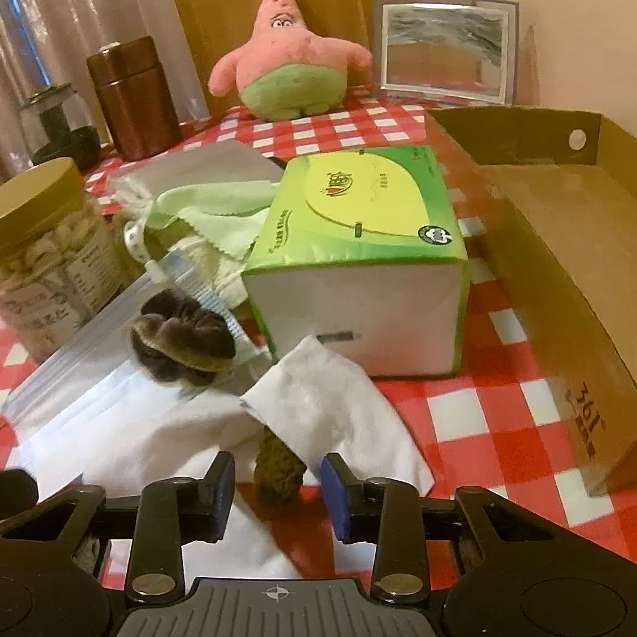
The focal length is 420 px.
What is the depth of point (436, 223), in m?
0.170
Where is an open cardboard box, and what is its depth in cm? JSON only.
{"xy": [588, 265], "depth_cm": 24.1}
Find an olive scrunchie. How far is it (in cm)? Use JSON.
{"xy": [281, 468], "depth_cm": 16.8}
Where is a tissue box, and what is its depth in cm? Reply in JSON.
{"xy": [363, 254], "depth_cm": 16.6}
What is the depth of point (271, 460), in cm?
17.0
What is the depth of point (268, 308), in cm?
19.6
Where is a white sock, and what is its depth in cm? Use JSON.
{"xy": [323, 406], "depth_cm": 17.6}
